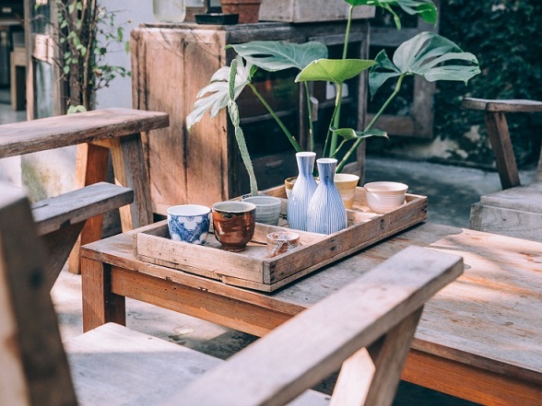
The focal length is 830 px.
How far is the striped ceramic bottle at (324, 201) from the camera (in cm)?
210.5
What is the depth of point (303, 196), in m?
2.160
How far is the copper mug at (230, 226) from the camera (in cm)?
198.0
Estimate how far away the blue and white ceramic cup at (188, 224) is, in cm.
200.0
